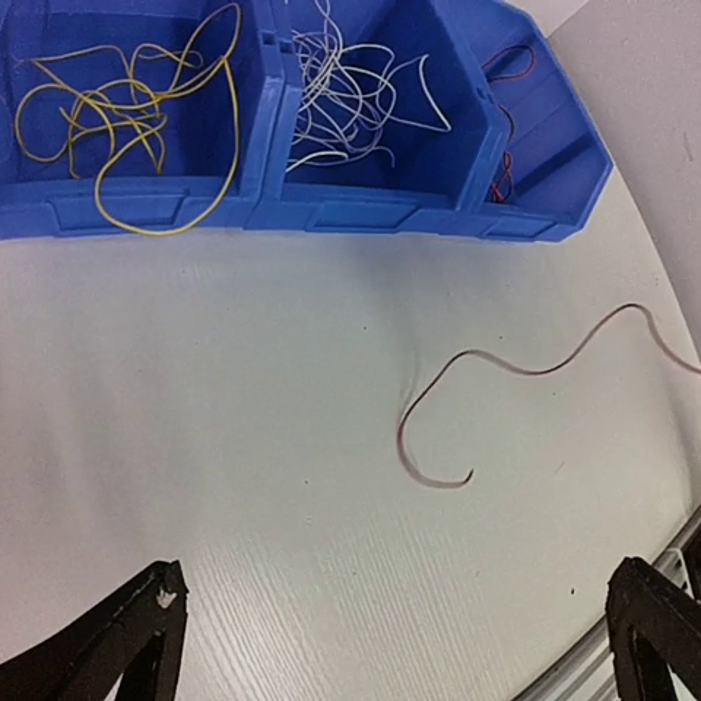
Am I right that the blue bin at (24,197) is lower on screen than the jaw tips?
no
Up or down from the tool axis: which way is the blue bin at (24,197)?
up
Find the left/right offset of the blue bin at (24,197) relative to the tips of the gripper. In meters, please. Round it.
left: 0.18 meters
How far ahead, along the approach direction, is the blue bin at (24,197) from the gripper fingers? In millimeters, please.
134 millimeters
